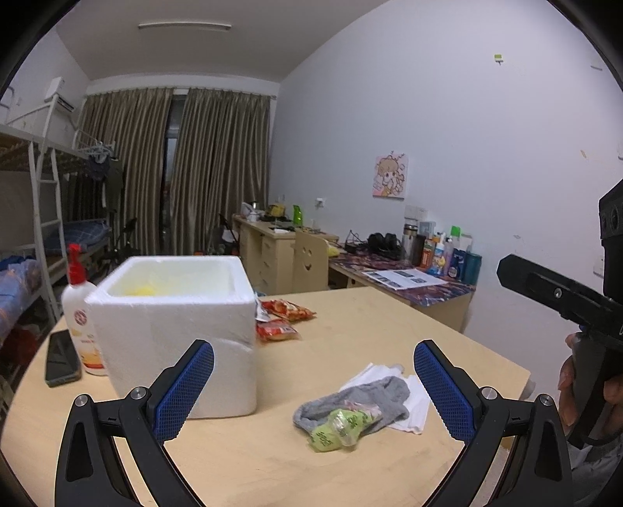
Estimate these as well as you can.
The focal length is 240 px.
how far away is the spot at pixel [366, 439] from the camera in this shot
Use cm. ~23.1 centimetres
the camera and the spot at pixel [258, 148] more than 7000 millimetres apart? no
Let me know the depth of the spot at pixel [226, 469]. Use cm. ~17.1 centimetres
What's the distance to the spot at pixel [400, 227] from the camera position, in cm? ~142.0 centimetres
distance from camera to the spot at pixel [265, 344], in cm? ~41.6 centimetres
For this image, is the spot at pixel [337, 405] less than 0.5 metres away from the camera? yes
